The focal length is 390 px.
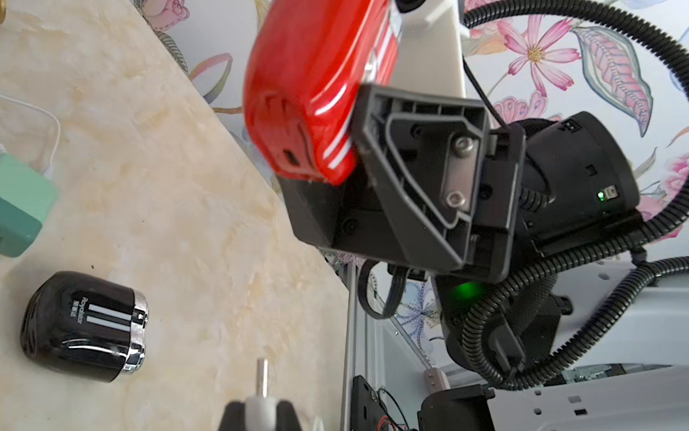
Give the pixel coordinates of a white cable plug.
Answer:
(260, 421)

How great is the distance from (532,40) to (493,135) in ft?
1.418

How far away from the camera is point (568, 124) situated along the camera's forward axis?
0.237 metres

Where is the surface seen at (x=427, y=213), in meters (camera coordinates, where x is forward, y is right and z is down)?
(0.145, 0.027, -0.001)

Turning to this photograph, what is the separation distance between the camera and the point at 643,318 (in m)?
0.271

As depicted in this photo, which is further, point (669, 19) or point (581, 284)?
point (669, 19)

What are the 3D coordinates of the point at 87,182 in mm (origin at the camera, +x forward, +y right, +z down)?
(274, -207, -25)

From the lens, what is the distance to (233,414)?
0.281 ft

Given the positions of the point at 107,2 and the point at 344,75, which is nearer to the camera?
the point at 344,75

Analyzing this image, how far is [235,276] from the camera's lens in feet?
1.290

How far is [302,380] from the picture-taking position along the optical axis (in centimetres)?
42.0

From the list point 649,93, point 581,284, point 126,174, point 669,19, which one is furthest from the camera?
point 649,93

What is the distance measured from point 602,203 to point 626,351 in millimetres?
106

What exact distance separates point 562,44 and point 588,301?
38.9 centimetres

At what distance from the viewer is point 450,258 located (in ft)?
0.499

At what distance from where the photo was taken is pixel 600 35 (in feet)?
1.750

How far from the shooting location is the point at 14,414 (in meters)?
0.175

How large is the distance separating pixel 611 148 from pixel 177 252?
1.014ft
